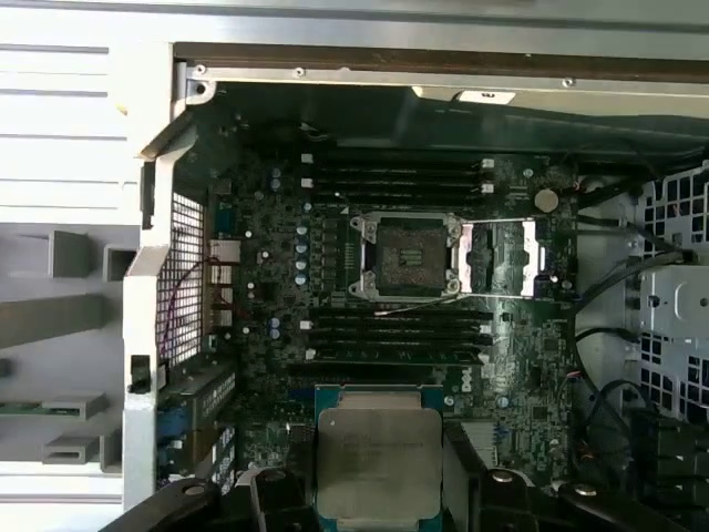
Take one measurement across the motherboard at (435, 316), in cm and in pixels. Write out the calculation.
Actual size ≈ 29.5 cm
Edge pixels: (212, 306), (565, 322)
Size in the image = √((565 - 212)² + (322 - 306)²) = 353 px
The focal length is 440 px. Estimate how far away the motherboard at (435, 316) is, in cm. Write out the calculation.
Distance = focal length · actual size / size in the image = 440 · 29.5 / 353 = 36.8 cm
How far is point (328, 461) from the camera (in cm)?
15.0
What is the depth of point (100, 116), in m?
0.39
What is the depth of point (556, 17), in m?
0.40
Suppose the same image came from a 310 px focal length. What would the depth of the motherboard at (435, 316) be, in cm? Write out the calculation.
Distance = focal length · actual size / size in the image = 310 · 29.5 / 353 = 25.9 cm
